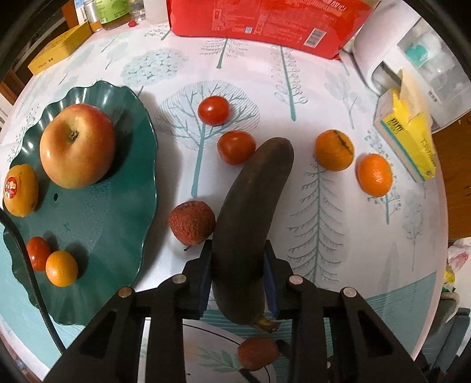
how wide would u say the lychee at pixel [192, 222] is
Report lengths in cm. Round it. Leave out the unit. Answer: 3
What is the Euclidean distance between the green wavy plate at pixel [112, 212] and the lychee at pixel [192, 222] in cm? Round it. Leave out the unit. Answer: 7
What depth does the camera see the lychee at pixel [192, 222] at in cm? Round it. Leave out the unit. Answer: 11
